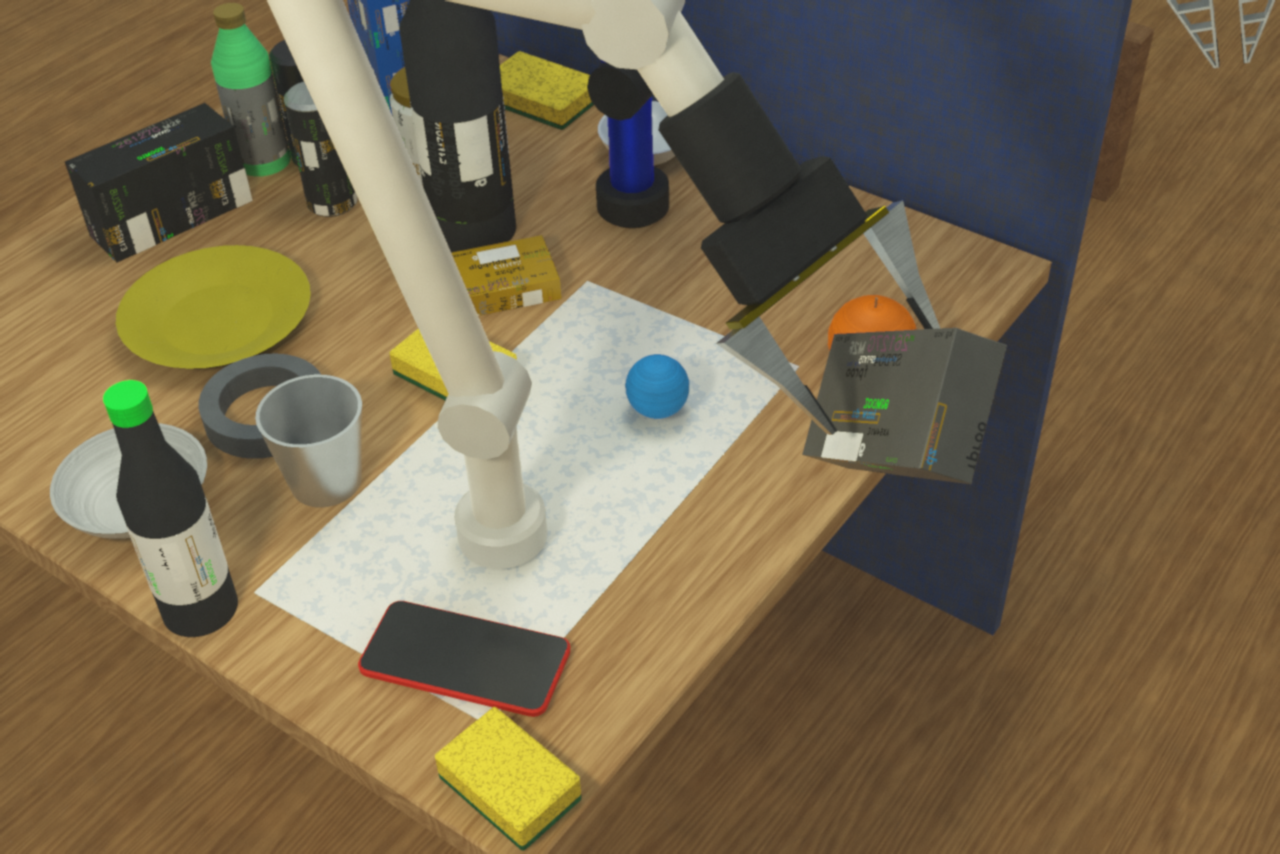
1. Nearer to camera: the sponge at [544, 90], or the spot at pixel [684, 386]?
The spot at pixel [684, 386]
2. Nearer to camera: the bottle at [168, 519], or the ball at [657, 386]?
The bottle
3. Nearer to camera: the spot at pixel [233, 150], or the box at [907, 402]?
The box at [907, 402]
